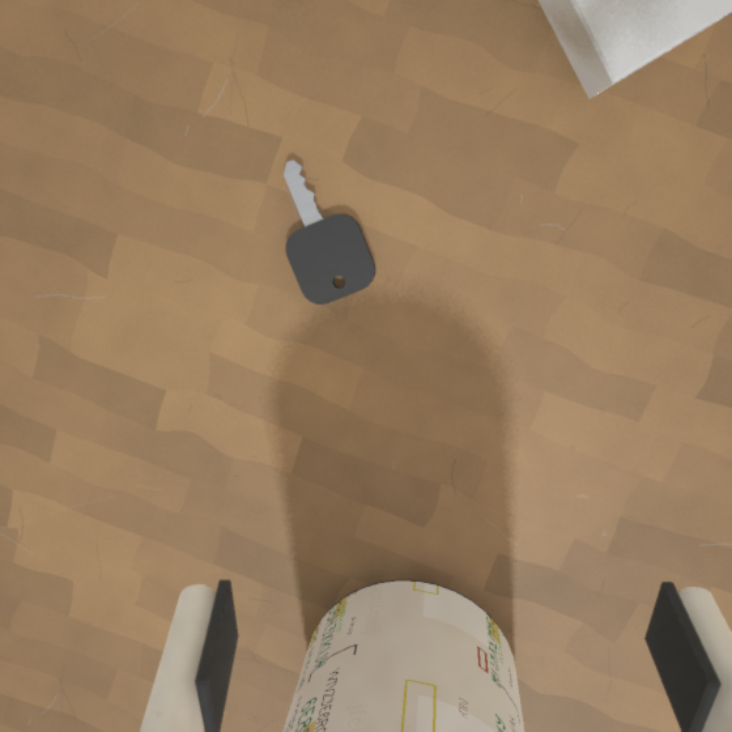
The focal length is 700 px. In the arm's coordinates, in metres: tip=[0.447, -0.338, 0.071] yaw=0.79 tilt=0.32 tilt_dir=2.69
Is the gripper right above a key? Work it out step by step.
Key: pixel (326, 247)
Where the gripper would land: (445, 392)
Gap right in the image ≈ -0.038 m
Gap up in the image ≈ 0.047 m
Image right, in the arm's axes = (cos(yaw), sin(yaw)) = (cos(0.79), sin(0.79)) = (0.704, 0.710)
Image up, in the arm's axes = (-sin(yaw), cos(yaw)) = (-0.710, 0.704)
Move = gap right × image right + gap up × image up = -0.038 × (0.704, 0.710) + 0.047 × (-0.710, 0.704) = (-0.060, 0.006) m
Goal = tip + move = (0.447, -0.338) + (-0.060, 0.006) = (0.387, -0.332) m
Distance to move = √((-0.060)² + 0.006²) = 0.060 m
Lined up (within 0.02 m)? 0.060 ≥ 0.02, so no
